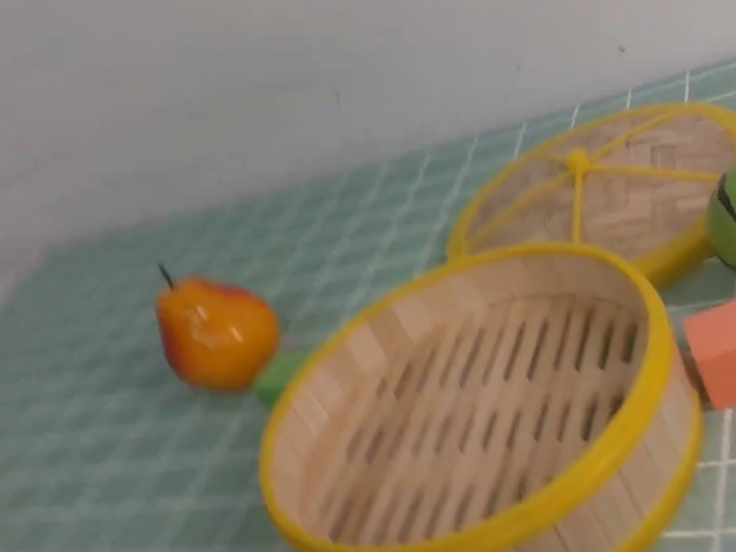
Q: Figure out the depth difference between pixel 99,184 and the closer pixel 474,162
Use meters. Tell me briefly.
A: 0.276 meters.
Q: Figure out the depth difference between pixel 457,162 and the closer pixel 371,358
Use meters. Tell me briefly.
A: 0.237 meters.
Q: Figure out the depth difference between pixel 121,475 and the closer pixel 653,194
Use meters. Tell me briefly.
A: 0.120 meters.
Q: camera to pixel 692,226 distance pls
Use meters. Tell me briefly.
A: Somewhere near 0.546 meters.
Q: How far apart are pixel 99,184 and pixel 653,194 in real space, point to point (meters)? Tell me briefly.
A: Around 0.683 meters.
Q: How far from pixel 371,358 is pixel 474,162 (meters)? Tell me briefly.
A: It's about 0.280 meters.
